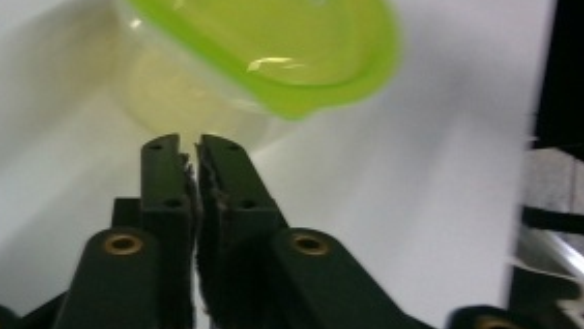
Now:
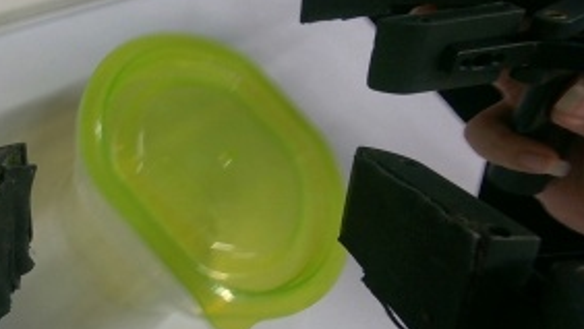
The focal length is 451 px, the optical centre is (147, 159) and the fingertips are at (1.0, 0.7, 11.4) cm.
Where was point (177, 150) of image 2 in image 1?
out of view
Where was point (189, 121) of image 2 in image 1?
out of view
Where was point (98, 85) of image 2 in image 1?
out of view
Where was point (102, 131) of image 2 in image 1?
out of view
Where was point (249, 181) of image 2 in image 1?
[287, 3]
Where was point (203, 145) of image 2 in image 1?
out of view
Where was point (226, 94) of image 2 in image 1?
out of view
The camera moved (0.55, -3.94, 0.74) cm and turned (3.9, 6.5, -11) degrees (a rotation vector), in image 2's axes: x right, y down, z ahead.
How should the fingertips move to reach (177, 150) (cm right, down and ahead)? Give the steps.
Same point in image 1: out of view, so can't triangulate
Depth by eye ≈ 15.2 cm
Right of the camera = (x - centre x) · depth / focal length = (177 - 147) · 15.2 / 451 = 1.0 cm
Down from the camera = (y - centre y) · depth / focal length = (150 - 159) · 15.2 / 451 = -0.3 cm
From the fingertips = (right, down, depth) - fingertips = (1.0, -0.3, 15.2) - (1.0, 0.7, 11.4) = (0.0, -1.0, 3.8) cm
Would the fingertips close on that exact spot? no
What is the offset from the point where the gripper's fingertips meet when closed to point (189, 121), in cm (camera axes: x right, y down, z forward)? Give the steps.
Same point in image 1: out of view, so can't triangulate
Depth by eye ≈ 16.1 cm
Right of the camera = (x - centre x) · depth / focal length = (189 - 147) · 16.1 / 451 = 1.5 cm
Down from the camera = (y - centre y) · depth / focal length = (121 - 159) · 16.1 / 451 = -1.4 cm
From the fingertips = (right, down, depth) - fingertips = (1.5, -1.4, 16.1) - (1.0, 0.7, 11.4) = (0.5, -2.1, 4.7) cm
Would the fingertips close on that exact spot? no
